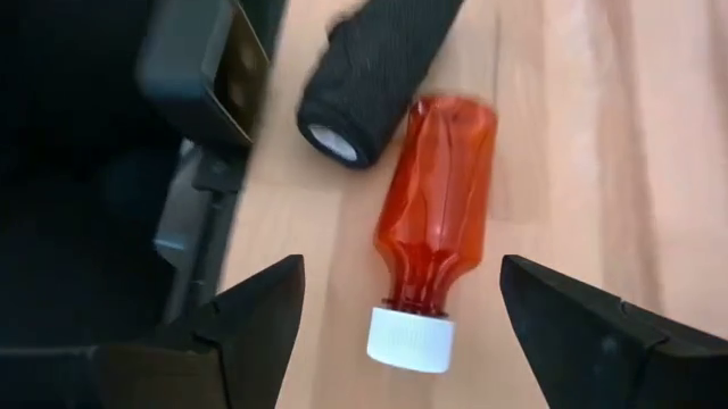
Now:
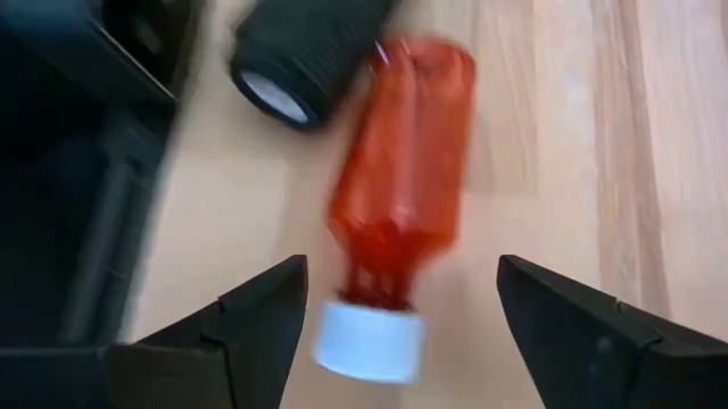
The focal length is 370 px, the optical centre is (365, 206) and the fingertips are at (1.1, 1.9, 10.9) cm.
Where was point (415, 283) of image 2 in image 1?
[446, 293]
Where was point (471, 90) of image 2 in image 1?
[493, 136]
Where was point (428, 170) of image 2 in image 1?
[456, 202]
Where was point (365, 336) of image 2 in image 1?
[406, 335]
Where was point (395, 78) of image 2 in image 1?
[431, 129]
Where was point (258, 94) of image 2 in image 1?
[319, 140]
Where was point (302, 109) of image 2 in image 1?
[355, 151]
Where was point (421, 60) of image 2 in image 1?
[451, 113]
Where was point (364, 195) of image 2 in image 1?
[404, 220]
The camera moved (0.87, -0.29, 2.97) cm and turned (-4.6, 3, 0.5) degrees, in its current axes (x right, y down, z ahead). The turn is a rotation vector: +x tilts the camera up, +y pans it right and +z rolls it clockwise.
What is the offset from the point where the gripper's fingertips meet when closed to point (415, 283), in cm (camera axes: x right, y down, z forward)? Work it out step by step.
Match in image 1: (446, 293)
Lens distortion: small
With the camera's turn undone = (446, 293) rotated by (4.6, -3, -0.5) degrees = (425, 261)
Disparity in y = 261 - 283 = -22 px
Pixels from centre = 261 - 206 = 55 px
Depth = (focal length * move down - pixels from centre * move ahead) / disparity = (370 * (-0.29) - 55 * 2.97) / (-22) = (-107.3 - 163.35) / (-22) = -270.65 / (-22) = 12.3 cm
Right of the camera = (x - centre x) * depth / focal length = (415 - 365) * 12.3 / 370 = 1.7 cm
Down from the camera = (y - centre y) * depth / focal length = (283 - 206) * 12.3 / 370 = 2.6 cm
From the fingertips = (right, down, depth) - fingertips = (1.7, 2.6, 12.3) - (1.1, 1.9, 10.9) = (0.6, 0.7, 1.4) cm
Between the fingers? maybe
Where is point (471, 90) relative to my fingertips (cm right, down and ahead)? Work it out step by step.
Match in image 1: (493, 136)
Lens distortion: small
With the camera's turn undone = (493, 136) rotated by (4.6, -3, -0.5) degrees = (473, 105)
Disparity in y = 105 - 90 = 15 px
Pixels from centre = 105 - 206 = -101 px
Depth = (focal length * move down - pixels from centre * move ahead) / disparity = (370 * (-0.29) - (-101) * 2.97) / 15 = (-107.3 - (-299.97)) / 15 = 192.67 / 15 = 12.8 cm
Right of the camera = (x - centre x) * depth / focal length = (471 - 365) * 12.8 / 370 = 3.7 cm
Down from the camera = (y - centre y) * depth / focal length = (90 - 206) * 12.8 / 370 = -4.0 cm
From the fingertips = (right, down, depth) - fingertips = (3.7, -4.0, 12.8) - (1.1, 1.9, 10.9) = (2.6, -5.9, 1.9) cm
Between the fingers? no
